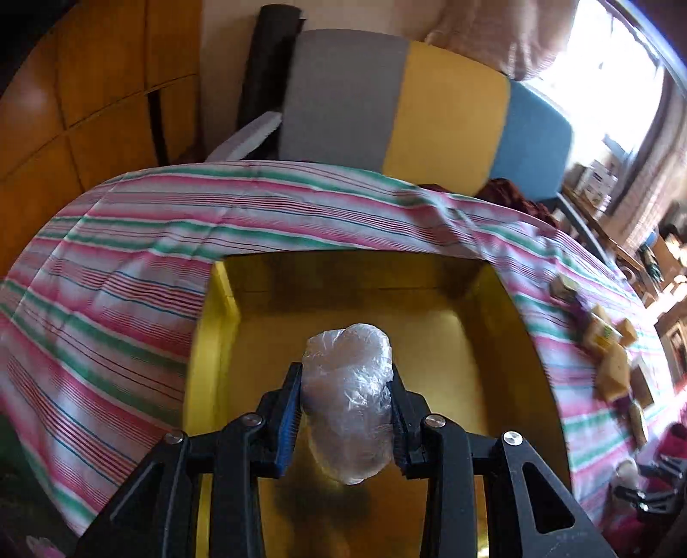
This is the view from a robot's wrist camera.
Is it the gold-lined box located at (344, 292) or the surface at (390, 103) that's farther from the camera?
The surface at (390, 103).

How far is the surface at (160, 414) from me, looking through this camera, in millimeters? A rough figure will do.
Approximately 163 millimeters.

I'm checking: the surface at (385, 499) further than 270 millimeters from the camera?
No.

